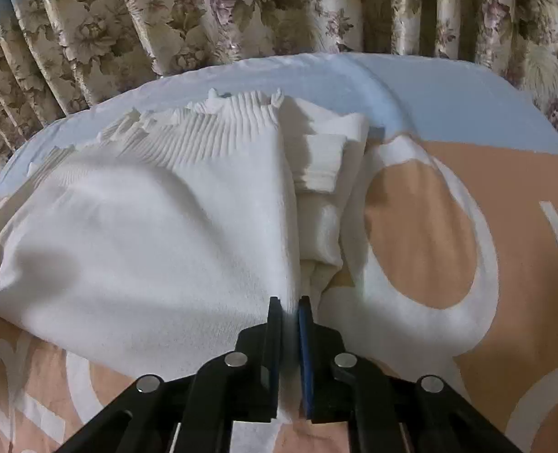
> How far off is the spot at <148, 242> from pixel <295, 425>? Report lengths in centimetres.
13.8
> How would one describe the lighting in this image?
Soft and rather dim
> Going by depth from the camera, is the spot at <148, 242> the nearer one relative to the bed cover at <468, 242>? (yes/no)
no
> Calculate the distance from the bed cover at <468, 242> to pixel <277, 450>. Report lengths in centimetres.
15.2
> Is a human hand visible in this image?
No, there is no human hand visible in the image.
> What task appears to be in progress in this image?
The gripper appears to be handling or folding a pale piece of fabric on a patterned surface.
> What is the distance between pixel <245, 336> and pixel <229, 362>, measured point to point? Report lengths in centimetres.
1.8
